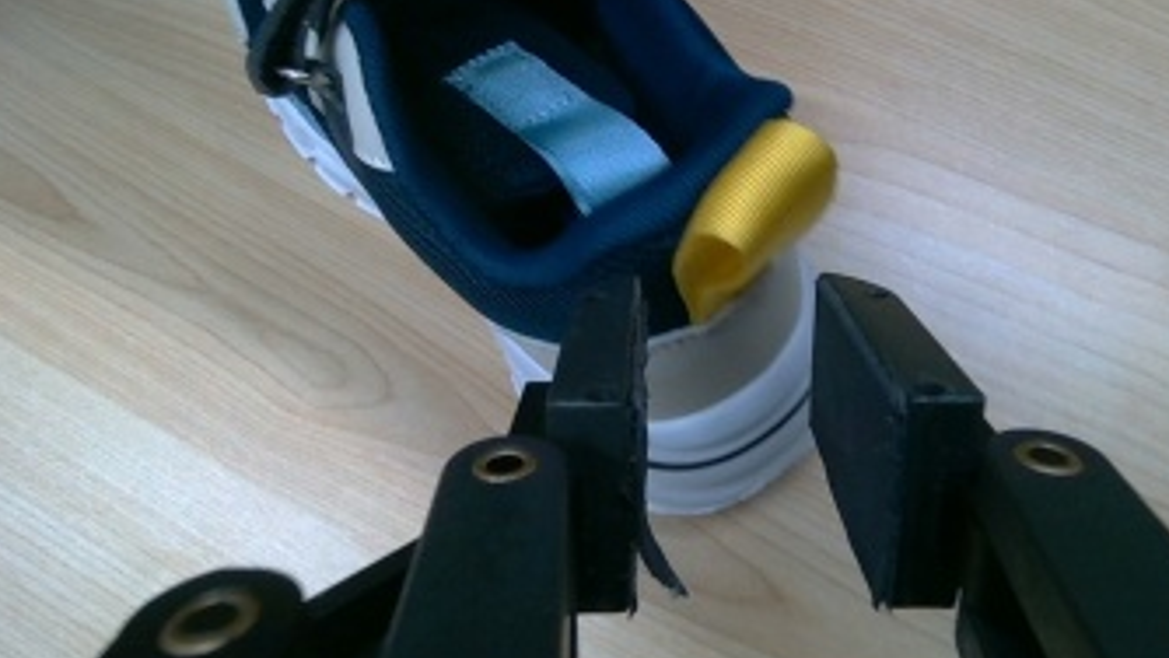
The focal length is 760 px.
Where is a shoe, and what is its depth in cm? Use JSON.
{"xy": [502, 82], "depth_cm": 17.4}
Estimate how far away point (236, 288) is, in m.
0.220
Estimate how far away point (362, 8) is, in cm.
14.2
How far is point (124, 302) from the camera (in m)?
0.220
